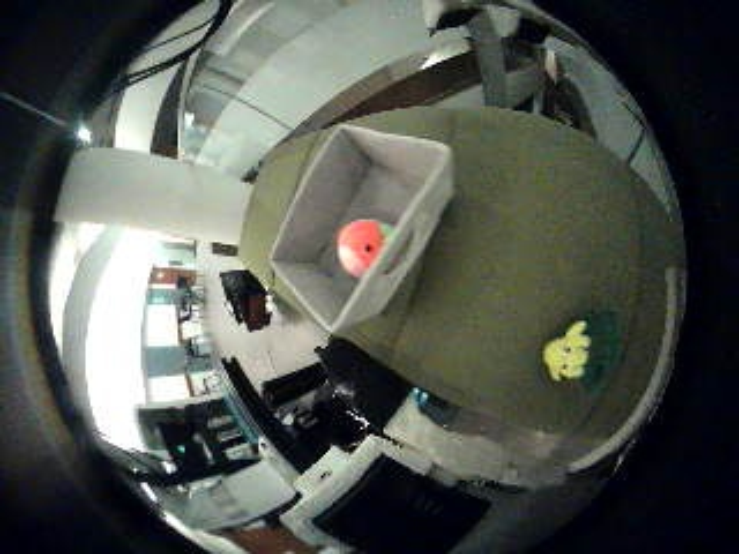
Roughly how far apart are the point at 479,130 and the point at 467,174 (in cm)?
13.9

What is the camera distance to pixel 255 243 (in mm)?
805

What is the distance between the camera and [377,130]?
0.445m

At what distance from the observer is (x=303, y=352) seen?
1245 millimetres

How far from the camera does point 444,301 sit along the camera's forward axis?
0.330 meters

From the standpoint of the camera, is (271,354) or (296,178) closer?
(296,178)

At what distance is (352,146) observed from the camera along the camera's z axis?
33.2cm

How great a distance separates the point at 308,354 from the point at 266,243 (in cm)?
90.3

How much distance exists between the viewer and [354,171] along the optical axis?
0.389 m

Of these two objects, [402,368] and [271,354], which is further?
[271,354]

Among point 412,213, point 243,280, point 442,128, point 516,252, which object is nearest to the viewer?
point 412,213

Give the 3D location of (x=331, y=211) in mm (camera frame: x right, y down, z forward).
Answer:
(-90, -155, 418)

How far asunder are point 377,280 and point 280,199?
2.208 feet

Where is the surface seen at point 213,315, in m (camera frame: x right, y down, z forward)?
(-3.507, 0.970, 3.067)

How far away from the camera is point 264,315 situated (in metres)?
1.196

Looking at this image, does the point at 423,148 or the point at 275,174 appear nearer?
the point at 423,148

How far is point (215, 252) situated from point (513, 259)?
2.513m

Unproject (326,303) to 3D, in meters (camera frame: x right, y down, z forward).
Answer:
(-0.081, 0.062, 0.342)

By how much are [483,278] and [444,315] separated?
10.6 centimetres

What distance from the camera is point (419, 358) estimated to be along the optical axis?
352mm

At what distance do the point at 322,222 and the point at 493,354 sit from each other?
47.8 cm

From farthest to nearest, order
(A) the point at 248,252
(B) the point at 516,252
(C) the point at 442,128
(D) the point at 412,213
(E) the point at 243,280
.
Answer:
(E) the point at 243,280, (A) the point at 248,252, (C) the point at 442,128, (B) the point at 516,252, (D) the point at 412,213

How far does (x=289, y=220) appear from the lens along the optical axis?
1.139 feet
